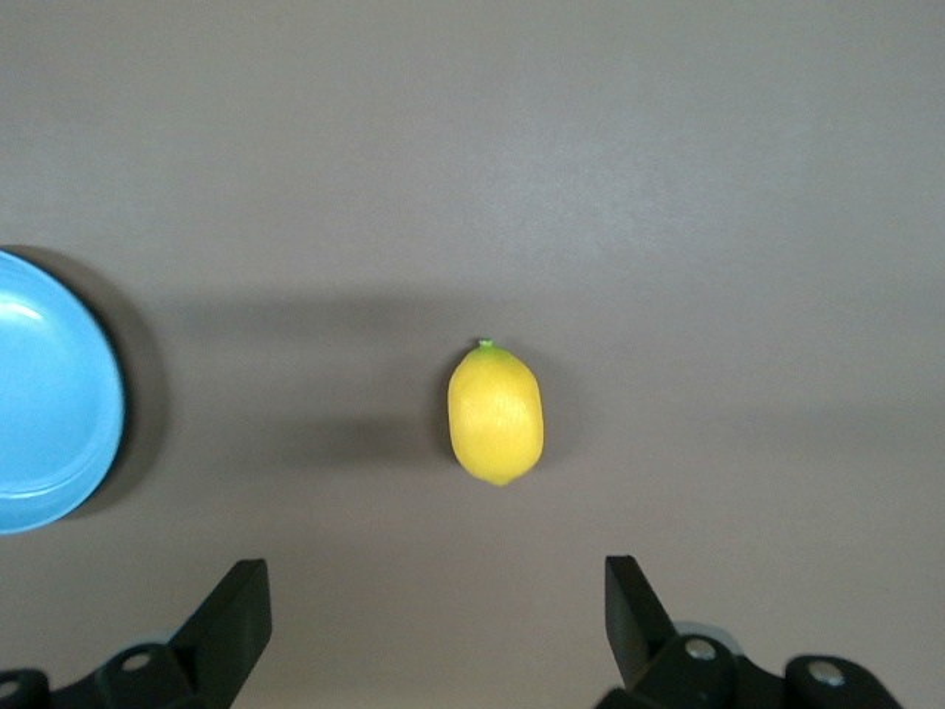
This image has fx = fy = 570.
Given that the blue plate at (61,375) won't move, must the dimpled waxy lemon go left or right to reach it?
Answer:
Left.
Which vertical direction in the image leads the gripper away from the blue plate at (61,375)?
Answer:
Down.
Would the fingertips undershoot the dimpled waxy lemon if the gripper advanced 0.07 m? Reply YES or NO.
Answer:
YES.
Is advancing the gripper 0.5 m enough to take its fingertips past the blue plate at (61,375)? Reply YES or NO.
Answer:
YES.
